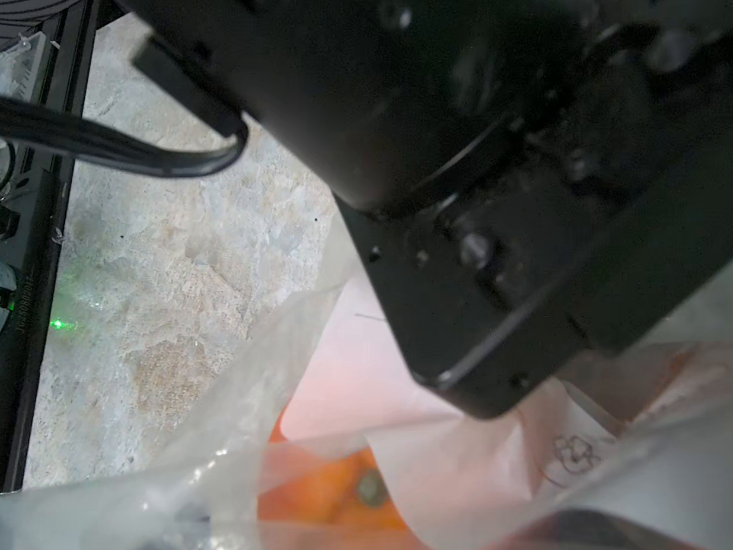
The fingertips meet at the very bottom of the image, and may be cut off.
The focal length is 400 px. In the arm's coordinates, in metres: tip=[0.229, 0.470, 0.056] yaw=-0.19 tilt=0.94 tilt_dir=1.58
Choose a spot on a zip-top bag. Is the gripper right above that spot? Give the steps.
Zip-top bag: pixel (163, 533)
Where the gripper would land: (413, 516)
Gap right in the picture ≈ -0.038 m
Gap up in the picture ≈ -0.001 m
Picture right, in the arm's axes = (cos(yaw), sin(yaw)) = (cos(-0.19), sin(-0.19)) = (0.982, -0.189)
Picture up, in the arm's axes = (-sin(yaw), cos(yaw)) = (0.189, 0.982)
Move = gap right * picture right + gap up * picture up = -0.038 * (0.982, -0.189) + (-0.001) * (0.189, 0.982) = (-0.038, 0.006) m
Target = tip + move = (0.229, 0.470) + (-0.038, 0.006) = (0.191, 0.476) m
Length of the move = sqrt((-0.038)^2 + 0.006^2) = 0.038 m
Lined up (within 0.02 m)? 0.038 >= 0.02, so no
